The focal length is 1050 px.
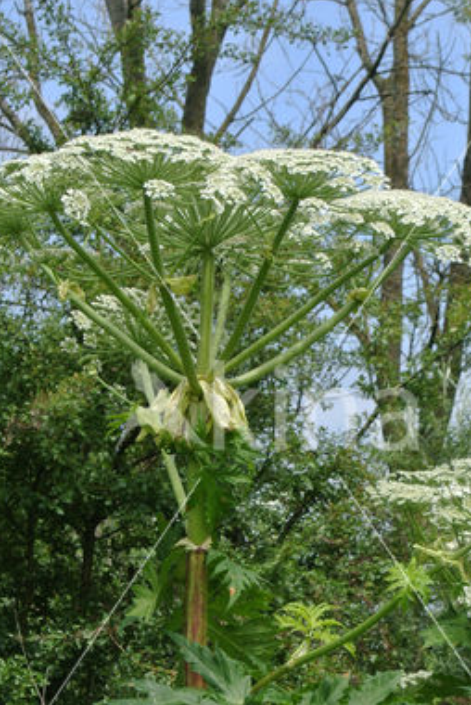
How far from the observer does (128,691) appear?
5.46 m

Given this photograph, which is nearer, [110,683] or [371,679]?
[371,679]

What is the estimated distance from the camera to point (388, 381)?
710 centimetres

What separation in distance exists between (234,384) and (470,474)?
897 millimetres

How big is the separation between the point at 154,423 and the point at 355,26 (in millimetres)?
9790

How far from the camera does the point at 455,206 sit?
235 cm

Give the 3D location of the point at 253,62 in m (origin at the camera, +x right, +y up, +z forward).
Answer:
(0.16, 2.56, 9.44)

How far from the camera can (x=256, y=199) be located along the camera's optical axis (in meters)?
2.25

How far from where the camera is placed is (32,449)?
5723 millimetres

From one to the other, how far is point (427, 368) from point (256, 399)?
1.47m

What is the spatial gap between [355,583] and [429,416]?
1.38 m

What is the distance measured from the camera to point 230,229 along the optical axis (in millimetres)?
2310

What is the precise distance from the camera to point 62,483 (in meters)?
5.61

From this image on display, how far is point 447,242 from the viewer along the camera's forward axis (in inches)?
102

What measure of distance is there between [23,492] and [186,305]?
3075mm

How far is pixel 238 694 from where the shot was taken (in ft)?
5.85

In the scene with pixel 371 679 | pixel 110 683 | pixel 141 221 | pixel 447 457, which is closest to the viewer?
pixel 371 679

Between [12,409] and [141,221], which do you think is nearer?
[141,221]

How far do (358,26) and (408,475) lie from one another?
875cm

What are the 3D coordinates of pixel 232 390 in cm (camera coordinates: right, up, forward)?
(-1, -8, 213)

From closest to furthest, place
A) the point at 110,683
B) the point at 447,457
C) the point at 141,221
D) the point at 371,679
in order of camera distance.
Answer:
the point at 371,679 < the point at 141,221 < the point at 110,683 < the point at 447,457

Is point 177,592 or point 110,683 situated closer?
point 177,592

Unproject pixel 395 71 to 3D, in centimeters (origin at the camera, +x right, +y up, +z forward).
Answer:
(168, 293, 1112)
